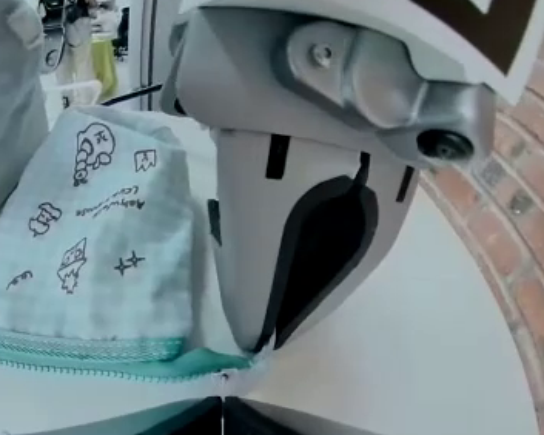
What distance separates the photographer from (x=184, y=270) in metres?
0.121

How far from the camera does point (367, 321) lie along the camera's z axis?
0.167 m

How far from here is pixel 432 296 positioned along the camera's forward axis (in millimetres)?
223

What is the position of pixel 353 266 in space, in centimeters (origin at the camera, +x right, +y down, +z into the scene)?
(4.5, 2.5, 12.5)

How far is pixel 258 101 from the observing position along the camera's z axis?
0.075m

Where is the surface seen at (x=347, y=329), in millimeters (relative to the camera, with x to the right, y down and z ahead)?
(58, 77, 155)

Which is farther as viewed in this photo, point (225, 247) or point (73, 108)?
point (73, 108)

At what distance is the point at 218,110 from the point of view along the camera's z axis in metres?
0.071

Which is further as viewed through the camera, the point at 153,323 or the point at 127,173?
the point at 127,173

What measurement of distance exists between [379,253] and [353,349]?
7.1cm

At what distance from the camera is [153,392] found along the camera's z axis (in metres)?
0.083

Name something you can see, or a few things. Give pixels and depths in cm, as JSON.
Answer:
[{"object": "pale pouch", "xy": [96, 239], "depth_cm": 10.3}, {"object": "teal zipper", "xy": [74, 344], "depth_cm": 7.2}]

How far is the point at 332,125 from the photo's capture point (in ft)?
0.294

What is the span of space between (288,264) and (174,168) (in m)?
0.098

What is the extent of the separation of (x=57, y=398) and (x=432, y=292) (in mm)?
327

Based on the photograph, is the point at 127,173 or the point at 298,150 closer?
the point at 298,150

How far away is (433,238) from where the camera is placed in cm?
32.2

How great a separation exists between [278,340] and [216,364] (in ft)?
0.131
